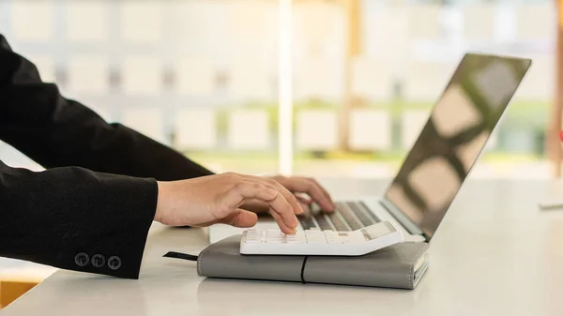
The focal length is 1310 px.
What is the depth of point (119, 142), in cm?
150.5
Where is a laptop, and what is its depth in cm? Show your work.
Position in the image: (429, 155)
Opposite edges: (212, 239), (530, 65)
Size in pixels = sqrt((530 - 212)^2 + (239 - 65)^2) = 362 px
Physical size: about 39.3 cm
Depth = focal length * physical size / size in pixels = 1310 * 39.3 / 362 = 142.2 cm
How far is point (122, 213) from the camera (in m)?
1.159
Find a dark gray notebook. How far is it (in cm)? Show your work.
Position in the image: (319, 267)
Opposite edges: (197, 263), (426, 269)
Size in pixels = sqrt((426 - 197)^2 + (269 - 263)^2) = 229 px
Physical size: about 20.0 cm
Depth = focal length * physical size / size in pixels = 1310 * 20.0 / 229 = 114.4 cm
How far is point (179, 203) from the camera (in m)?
1.175
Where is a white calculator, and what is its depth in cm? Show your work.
Position in the image: (321, 242)
Opposite edges: (240, 244), (402, 238)
Size in pixels = sqrt((402 - 240)^2 + (244 - 238)^2) = 162 px
Physical size: about 14.2 cm
Depth = focal length * physical size / size in pixels = 1310 * 14.2 / 162 = 114.8 cm
